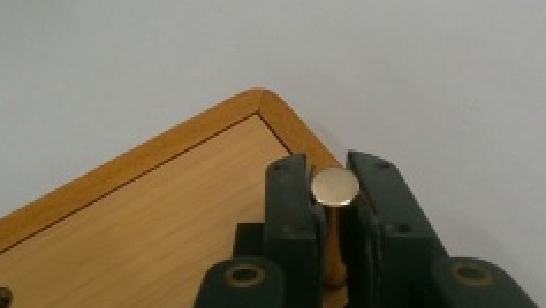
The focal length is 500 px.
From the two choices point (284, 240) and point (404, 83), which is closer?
point (284, 240)

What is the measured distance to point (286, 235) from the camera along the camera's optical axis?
76 millimetres

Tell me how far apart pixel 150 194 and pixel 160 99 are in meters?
0.054

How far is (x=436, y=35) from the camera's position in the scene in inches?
7.18

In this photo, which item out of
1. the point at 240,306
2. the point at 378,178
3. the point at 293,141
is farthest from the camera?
the point at 293,141

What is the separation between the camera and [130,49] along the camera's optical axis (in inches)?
7.33

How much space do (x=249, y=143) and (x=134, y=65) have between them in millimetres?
80

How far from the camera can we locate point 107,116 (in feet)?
0.558

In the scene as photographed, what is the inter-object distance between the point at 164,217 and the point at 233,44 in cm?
8.3

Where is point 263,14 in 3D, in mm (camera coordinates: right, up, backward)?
(-3, 53, -192)

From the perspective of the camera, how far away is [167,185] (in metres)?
0.129

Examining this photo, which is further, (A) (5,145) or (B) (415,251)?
(A) (5,145)

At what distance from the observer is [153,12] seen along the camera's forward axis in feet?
0.643

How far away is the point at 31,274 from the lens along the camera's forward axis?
0.117 metres

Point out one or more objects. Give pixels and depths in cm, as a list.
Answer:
- peg [332,194]: 8.8 cm
- wooden board [86,281]: 11.5 cm

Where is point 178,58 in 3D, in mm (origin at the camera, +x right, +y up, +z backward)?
(-34, 34, -183)

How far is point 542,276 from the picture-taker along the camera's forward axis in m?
0.132

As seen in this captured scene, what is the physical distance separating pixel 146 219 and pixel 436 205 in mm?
82
